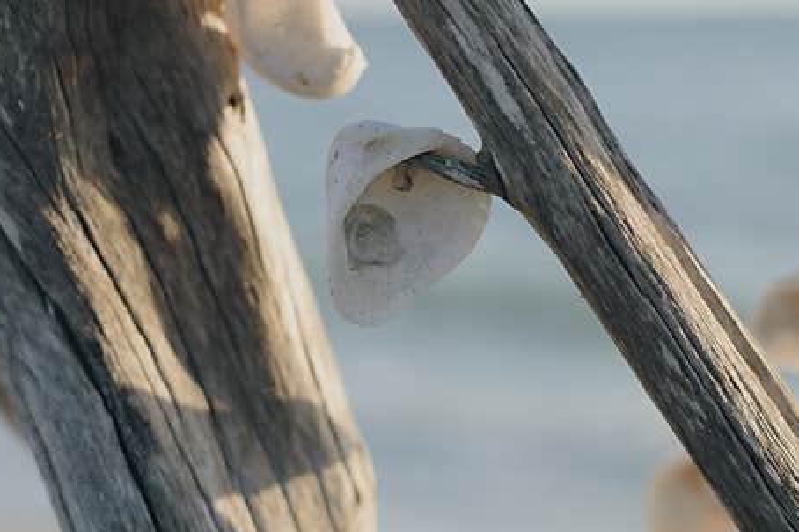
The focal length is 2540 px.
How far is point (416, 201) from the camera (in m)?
0.90
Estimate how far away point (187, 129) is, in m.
0.96
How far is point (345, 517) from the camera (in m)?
1.00
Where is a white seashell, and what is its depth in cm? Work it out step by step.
Position in the image: (395, 219)
Edges: (373, 323), (410, 129)
Span in the image = √((410 − 373)² + (323 − 129)²) = 197 px
Real span ≈ 7.0 cm
Depth = focal length × real span / span in the image = 2540 × 7.0 / 197 = 90.3 cm
